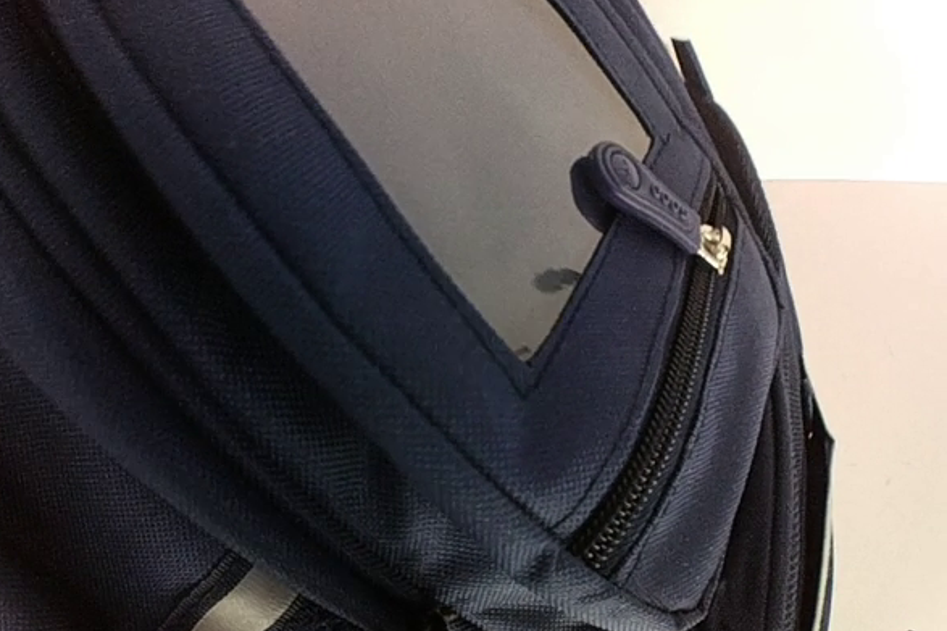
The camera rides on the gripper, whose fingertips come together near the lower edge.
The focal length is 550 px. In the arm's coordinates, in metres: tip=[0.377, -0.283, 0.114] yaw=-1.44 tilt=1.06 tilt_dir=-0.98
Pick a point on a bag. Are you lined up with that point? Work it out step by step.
Bag: pixel (368, 409)
Going straight down, the gripper lands at: (418, 629)
Gap right in the picture ≈ -0.015 m
Gap up in the picture ≈ 0.044 m
Picture right, in the arm's axes = (cos(yaw), sin(yaw)) = (cos(-1.44), sin(-1.44)) = (0.130, -0.991)
Picture up, in the arm's axes = (-sin(yaw), cos(yaw)) = (0.991, 0.130)
Move = gap right * picture right + gap up * picture up = -0.015 * (0.130, -0.991) + 0.044 * (0.991, 0.130) = (0.042, 0.021) m
New position = tip + move = (0.377, -0.283) + (0.042, 0.021) = (0.419, -0.262) m
Length of the move = sqrt(0.042^2 + 0.021^2) = 0.047 m
Lined up (within 0.02 m)? 0.047 >= 0.02, so no
